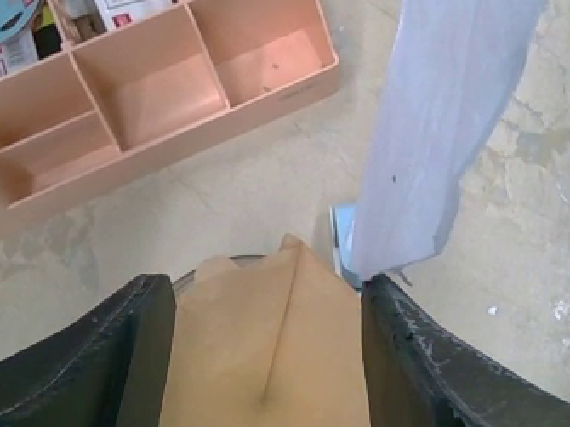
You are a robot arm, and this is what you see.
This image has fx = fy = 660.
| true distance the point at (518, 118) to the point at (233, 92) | 212 mm. |
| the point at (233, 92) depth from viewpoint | 496 mm. |
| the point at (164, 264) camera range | 466 mm. |
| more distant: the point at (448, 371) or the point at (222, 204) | The point at (222, 204). |
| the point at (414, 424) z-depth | 87 mm. |
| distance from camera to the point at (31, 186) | 472 mm. |
